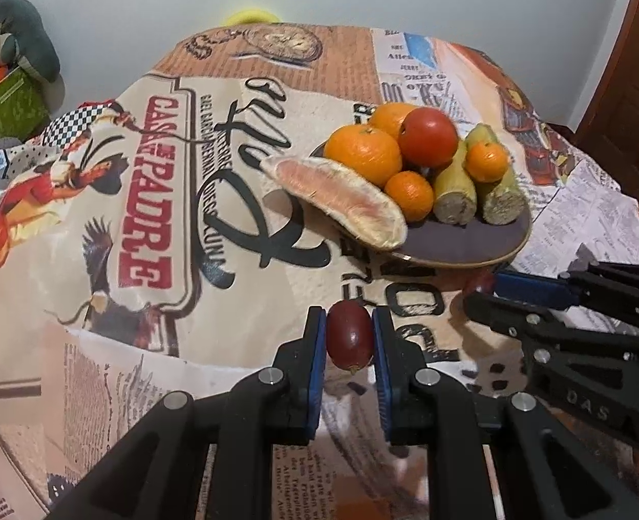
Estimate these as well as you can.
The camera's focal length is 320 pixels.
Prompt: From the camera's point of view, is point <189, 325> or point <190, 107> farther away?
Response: Point <190, 107> is the more distant one.

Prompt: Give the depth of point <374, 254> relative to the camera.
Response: 21.7 cm.

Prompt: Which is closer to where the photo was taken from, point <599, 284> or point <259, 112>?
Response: Point <599, 284> is closest.

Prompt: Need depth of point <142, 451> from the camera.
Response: Roughly 5.4 cm from the viewpoint.

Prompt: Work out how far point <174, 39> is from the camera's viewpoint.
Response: Close to 90.0 cm.

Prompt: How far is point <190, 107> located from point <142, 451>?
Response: My estimate is 34.3 cm.

